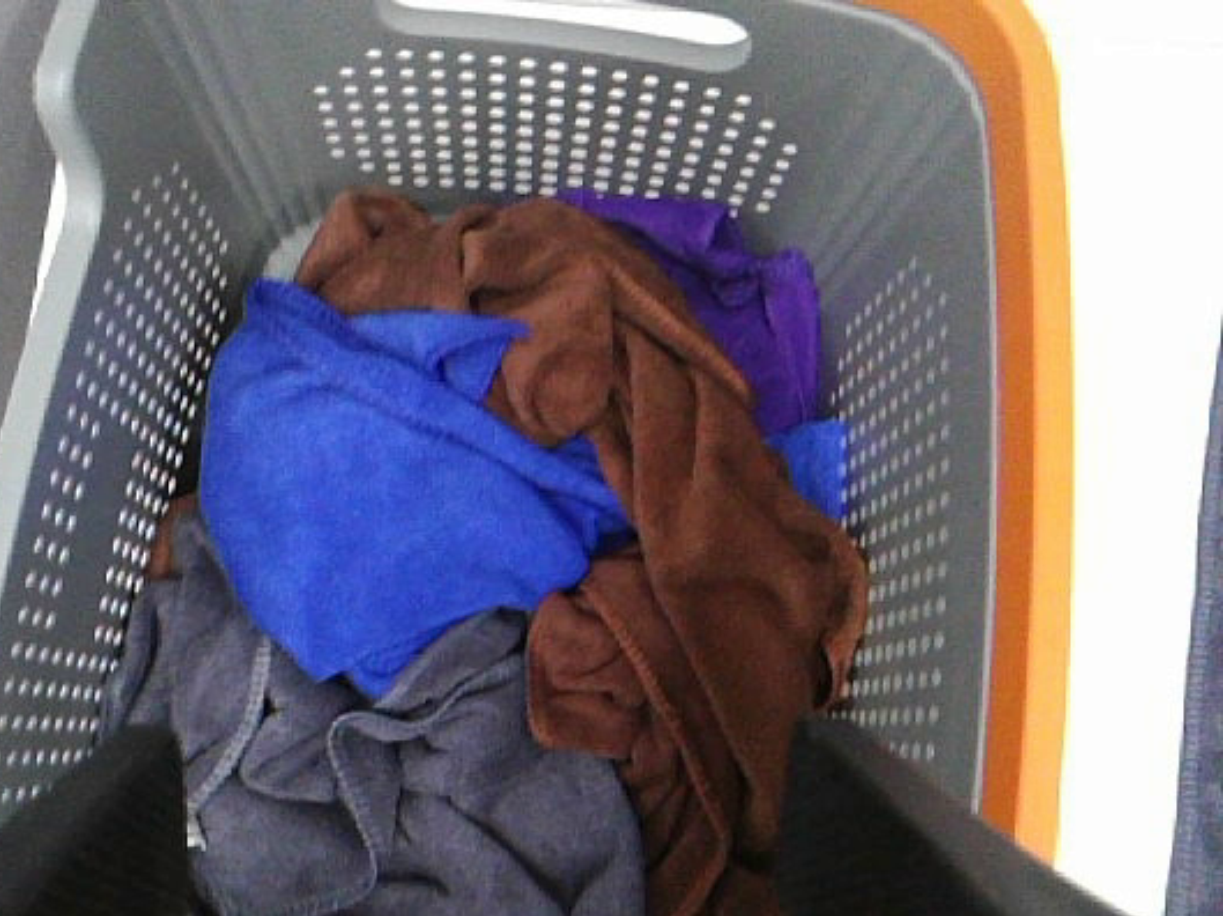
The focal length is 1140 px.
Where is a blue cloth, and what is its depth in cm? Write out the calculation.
Location: (377, 510)
Edge pixels: (282, 283), (467, 615)
Apparent size = sqrt((467 - 282)^2 + (615 - 283)^2) = 380 px
True size: about 13.6 cm
Depth = focal length * true size / apparent size = 1140 * 13.6 / 380 = 40.8 cm
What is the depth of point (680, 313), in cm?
41.0
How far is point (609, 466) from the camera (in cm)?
41.2
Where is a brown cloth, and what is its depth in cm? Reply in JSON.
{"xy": [680, 665], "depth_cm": 37.9}
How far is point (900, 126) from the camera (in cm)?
35.5
